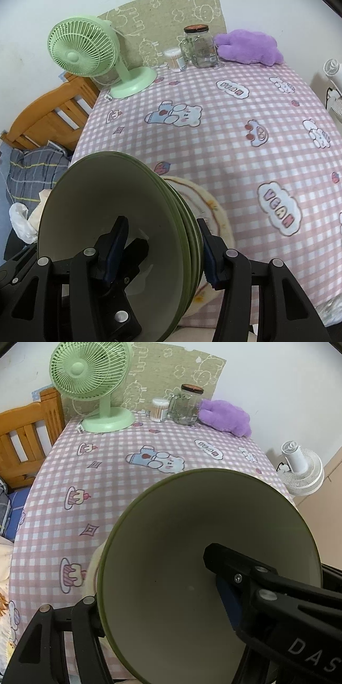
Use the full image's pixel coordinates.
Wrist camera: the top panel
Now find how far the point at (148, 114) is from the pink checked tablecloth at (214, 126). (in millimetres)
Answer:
about 169 millimetres
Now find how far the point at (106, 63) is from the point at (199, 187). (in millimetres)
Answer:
about 385 millimetres
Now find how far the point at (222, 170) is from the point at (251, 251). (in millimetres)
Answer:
about 139 millimetres
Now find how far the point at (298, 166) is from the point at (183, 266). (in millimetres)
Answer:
about 285 millimetres
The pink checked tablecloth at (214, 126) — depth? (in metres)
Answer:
about 0.31 metres
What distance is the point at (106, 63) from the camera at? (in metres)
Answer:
about 0.33 metres
